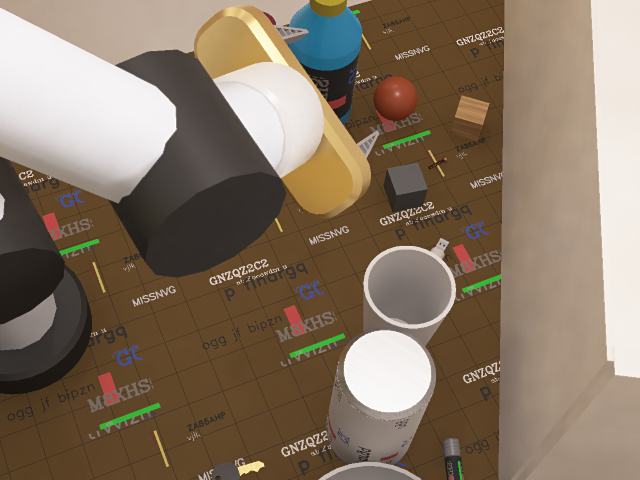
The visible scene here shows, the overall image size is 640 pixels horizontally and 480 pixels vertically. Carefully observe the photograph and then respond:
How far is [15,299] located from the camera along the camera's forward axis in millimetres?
650

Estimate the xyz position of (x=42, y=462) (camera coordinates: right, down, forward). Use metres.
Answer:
(-0.206, 0.165, 0.730)

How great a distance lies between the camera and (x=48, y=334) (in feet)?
2.439

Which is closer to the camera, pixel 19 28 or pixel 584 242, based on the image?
pixel 19 28

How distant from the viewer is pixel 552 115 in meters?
0.710

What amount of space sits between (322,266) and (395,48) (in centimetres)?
25.0

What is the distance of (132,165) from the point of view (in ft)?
1.592

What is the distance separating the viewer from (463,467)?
2.453 ft

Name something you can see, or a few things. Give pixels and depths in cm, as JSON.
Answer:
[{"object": "ball", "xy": [395, 98], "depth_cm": 87.4}, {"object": "bottle", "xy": [329, 51], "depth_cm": 80.1}]

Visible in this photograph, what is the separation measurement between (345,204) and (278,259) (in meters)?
0.190

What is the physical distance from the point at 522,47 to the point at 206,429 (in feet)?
1.387

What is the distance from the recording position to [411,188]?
83.7 cm

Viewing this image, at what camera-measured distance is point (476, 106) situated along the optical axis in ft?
2.910

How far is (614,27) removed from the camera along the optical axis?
0.628 metres

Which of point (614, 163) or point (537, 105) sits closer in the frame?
point (614, 163)

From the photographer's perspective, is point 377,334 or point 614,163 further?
point 377,334

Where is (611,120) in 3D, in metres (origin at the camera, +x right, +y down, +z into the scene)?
(0.175, -0.072, 0.590)

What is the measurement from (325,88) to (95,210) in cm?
22.2
